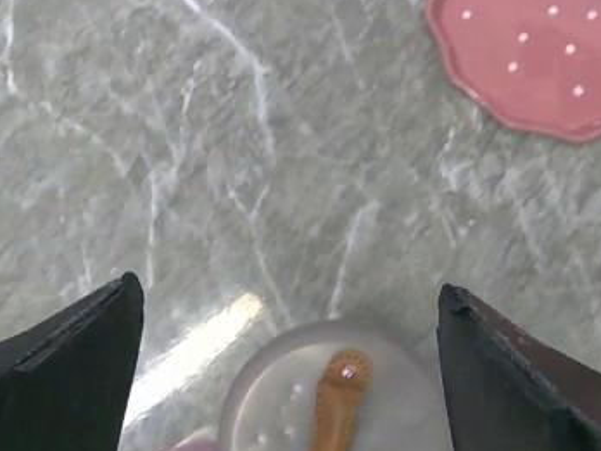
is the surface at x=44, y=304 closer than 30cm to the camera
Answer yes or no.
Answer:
No.
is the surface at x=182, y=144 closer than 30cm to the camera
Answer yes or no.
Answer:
No.
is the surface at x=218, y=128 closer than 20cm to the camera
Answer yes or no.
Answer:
No.
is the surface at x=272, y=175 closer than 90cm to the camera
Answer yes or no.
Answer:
Yes.
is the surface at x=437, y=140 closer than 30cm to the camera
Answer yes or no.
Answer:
No.
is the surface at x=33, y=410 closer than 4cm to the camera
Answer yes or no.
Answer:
No.
